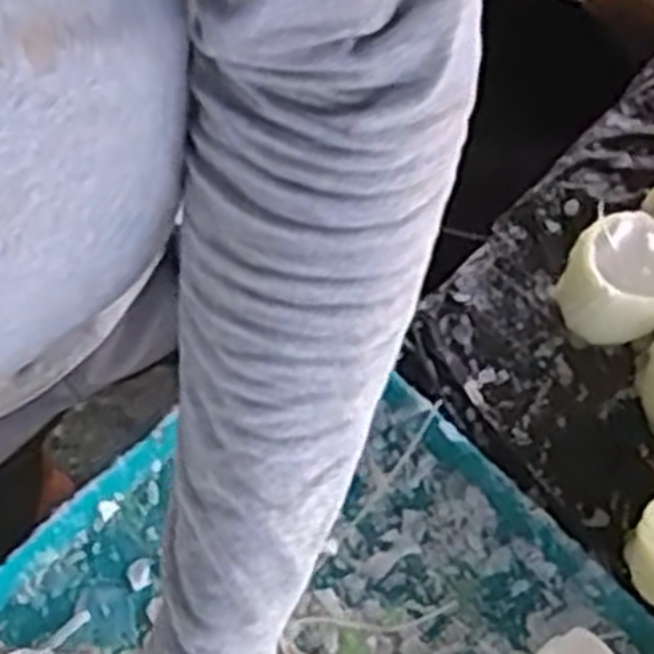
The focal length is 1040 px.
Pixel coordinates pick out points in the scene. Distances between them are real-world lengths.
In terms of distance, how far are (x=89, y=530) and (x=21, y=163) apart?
14.04 inches

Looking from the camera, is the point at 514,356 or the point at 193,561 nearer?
the point at 193,561

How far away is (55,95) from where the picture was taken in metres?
0.320

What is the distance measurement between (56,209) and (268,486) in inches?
4.93

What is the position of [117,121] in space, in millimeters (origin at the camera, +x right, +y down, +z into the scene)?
(-67, -64, 346)

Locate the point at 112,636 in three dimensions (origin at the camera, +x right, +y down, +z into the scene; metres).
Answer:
(-0.128, 0.184, 0.607)

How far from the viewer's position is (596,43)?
1.133m

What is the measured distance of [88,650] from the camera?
60.0cm

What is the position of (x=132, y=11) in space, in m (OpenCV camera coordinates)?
(-0.060, -0.096, 0.338)

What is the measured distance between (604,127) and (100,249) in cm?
47.6

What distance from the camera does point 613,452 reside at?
2.180 ft

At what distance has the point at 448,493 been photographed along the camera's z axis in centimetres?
64.3

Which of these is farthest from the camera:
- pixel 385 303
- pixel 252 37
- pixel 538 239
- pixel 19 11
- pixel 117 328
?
pixel 538 239

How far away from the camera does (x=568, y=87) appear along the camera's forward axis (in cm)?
114.5

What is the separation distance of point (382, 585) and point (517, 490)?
10.1 cm

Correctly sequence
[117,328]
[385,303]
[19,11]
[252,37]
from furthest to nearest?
[117,328] → [385,303] → [252,37] → [19,11]

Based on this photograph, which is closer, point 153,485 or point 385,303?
point 385,303

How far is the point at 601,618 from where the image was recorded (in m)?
0.616

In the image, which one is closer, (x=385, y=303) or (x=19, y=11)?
(x=19, y=11)

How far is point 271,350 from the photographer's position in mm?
382

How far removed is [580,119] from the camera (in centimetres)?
113.1

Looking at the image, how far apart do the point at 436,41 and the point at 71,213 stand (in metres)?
0.129

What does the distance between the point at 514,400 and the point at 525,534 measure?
91mm
